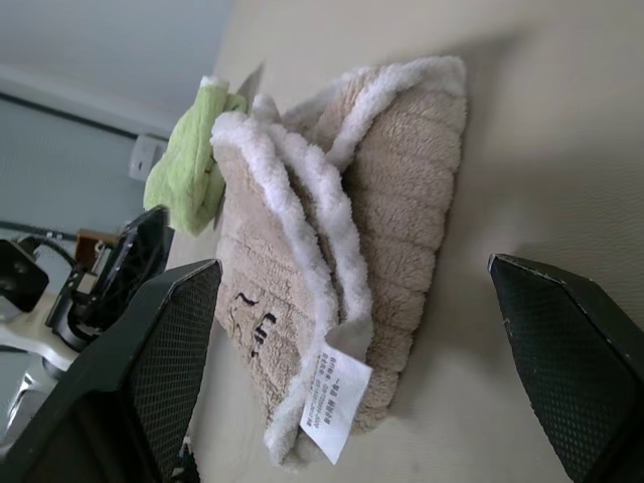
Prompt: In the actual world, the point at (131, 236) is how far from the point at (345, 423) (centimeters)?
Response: 19.9 cm

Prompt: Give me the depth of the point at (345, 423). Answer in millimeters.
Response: 93 mm

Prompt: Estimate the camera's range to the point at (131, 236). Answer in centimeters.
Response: 24.5 cm

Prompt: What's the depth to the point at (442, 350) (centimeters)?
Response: 10.6 cm

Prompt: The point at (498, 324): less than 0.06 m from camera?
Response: nope

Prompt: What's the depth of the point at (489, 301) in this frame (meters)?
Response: 0.096 m

